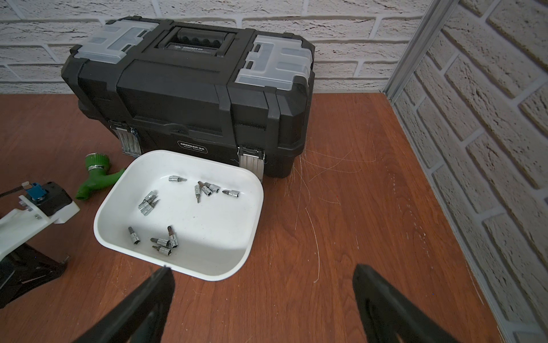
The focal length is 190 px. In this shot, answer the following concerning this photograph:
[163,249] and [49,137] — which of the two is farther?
[49,137]

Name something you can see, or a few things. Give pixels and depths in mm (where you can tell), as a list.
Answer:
- box (207, 271)
- green hose nozzle (98, 175): 373 mm

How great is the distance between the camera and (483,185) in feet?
1.084

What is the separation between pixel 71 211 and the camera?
0.262 m

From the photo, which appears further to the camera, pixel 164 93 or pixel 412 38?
pixel 412 38

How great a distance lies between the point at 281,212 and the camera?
1.172 feet

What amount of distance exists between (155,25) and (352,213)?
0.501m

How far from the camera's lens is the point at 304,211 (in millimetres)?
359

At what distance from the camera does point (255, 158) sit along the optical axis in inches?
12.82

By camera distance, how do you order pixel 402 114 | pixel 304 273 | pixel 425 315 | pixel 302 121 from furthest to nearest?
pixel 402 114
pixel 304 273
pixel 302 121
pixel 425 315

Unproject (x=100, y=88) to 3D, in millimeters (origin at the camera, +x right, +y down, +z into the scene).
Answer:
(-259, -118, 304)

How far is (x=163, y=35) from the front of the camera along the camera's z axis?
347 mm

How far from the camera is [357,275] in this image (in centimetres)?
9.0

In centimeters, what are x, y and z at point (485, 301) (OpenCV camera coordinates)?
(33.2, 18.5, 28.7)

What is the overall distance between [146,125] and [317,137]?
1.146 feet

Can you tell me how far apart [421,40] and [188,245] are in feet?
2.063

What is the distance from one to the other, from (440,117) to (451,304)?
33.3 centimetres

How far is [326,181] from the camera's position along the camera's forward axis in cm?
39.1
